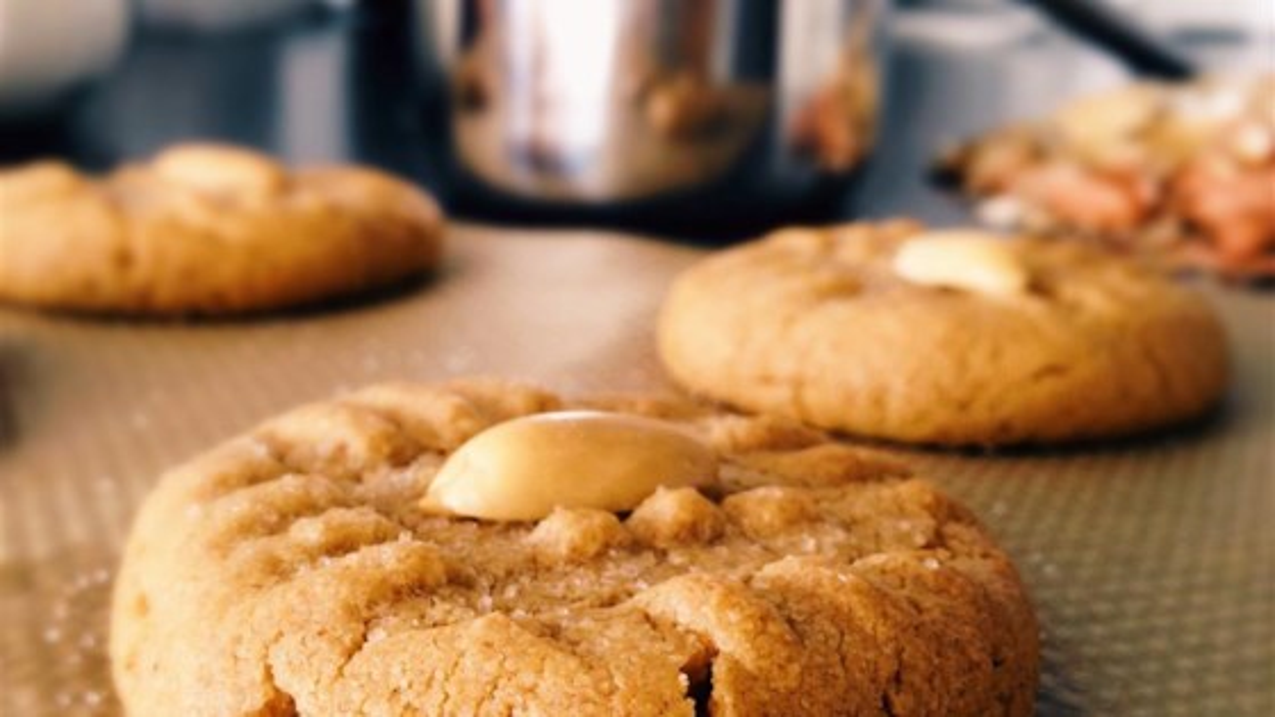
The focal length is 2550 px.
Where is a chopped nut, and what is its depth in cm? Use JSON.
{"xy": [961, 262], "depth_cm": 31.3}
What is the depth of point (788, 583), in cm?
21.5
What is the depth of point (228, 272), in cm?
33.7
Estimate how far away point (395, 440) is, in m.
0.239
